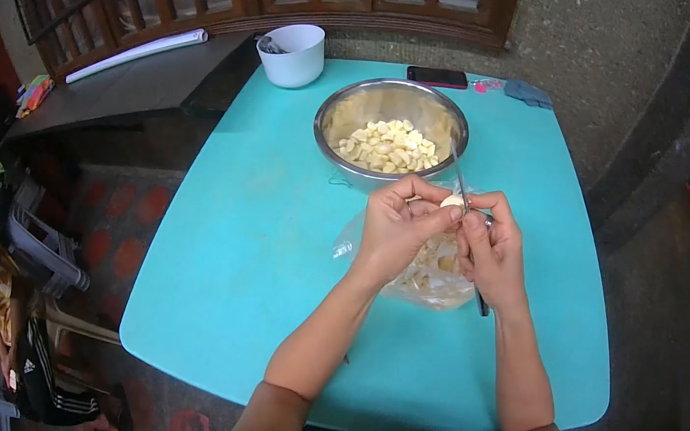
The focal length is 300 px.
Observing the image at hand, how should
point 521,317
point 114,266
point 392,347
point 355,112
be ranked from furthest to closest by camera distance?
1. point 114,266
2. point 355,112
3. point 392,347
4. point 521,317

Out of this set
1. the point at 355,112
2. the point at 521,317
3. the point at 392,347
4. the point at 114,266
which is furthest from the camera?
the point at 114,266

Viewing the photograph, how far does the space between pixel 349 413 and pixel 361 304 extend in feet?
0.66

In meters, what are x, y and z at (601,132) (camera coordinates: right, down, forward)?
(0.910, -0.300, 0.760)

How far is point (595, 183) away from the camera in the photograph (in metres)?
0.94

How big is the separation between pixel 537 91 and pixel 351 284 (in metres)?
0.78

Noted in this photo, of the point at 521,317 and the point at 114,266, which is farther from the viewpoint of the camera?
the point at 114,266

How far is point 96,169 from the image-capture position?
1.69 metres

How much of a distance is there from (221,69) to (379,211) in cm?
65.9

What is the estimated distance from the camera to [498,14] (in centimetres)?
56.4

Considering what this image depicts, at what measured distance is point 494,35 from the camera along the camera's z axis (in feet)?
1.99

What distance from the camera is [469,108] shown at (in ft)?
2.34

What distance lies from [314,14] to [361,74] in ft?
0.76

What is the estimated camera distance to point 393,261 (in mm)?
271

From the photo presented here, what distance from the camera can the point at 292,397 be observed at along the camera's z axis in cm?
28.9

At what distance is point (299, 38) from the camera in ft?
2.25

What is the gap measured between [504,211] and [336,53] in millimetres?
786

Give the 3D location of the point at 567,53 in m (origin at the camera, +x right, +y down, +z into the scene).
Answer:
(0.636, -0.478, 0.606)

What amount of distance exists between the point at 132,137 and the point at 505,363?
1.77 metres

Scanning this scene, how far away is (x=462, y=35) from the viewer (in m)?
0.67

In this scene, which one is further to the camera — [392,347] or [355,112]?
[355,112]

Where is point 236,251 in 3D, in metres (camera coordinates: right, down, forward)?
(-0.191, 0.063, 0.504)
